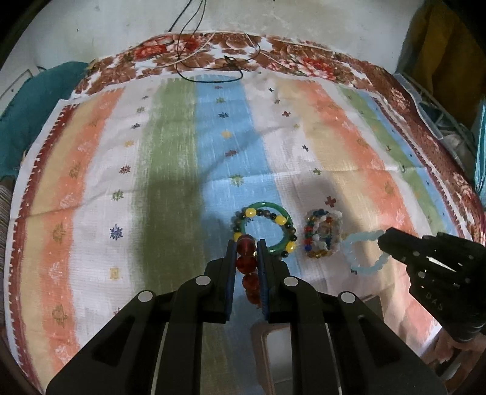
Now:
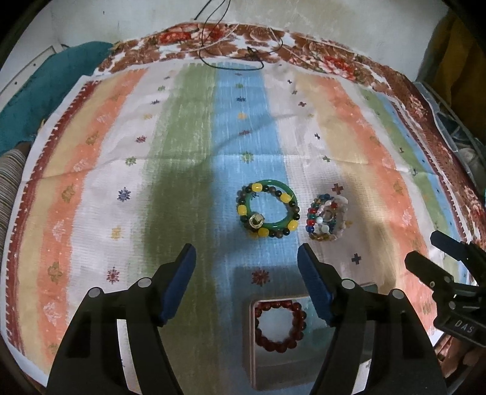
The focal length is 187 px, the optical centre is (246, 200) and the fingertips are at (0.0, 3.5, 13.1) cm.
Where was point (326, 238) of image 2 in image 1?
[324, 254]
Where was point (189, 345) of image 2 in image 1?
[206, 373]
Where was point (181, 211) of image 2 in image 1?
[177, 246]
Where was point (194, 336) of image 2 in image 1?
[209, 364]
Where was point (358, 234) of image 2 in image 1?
[355, 244]
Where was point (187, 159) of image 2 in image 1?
[175, 189]
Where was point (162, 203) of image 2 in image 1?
[156, 239]
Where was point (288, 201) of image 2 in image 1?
[283, 223]
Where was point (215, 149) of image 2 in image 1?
[203, 175]
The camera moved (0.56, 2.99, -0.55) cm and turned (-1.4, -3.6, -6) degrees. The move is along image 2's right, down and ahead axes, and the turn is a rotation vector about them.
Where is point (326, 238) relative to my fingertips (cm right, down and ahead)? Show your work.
Same point in image 1: (324, 254)
Lens distortion: too large to triangulate
Depth by eye ≈ 24.0 cm
Right of the camera ≈ 11.1 cm
Down from the camera ≈ 5.2 cm
Offset = (right, down, depth) - fingertips = (11.1, 5.2, 24.0) - (0.0, 3.5, 13.1) = (11.1, 1.7, 10.9) cm
Between the fingers? no
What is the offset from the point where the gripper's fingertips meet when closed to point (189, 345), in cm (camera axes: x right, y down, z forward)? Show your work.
Same point in image 1: (206, 373)
Lens distortion: too large to triangulate
Depth by eye ≈ 15.4 cm
Right of the camera ≈ -6.2 cm
Down from the camera ≈ 16.0 cm
Offset = (right, down, depth) - fingertips = (-6.2, 16.0, 15.4) - (0.0, 3.5, 13.1) = (-6.2, 12.5, 2.3) cm
Between the fingers? no
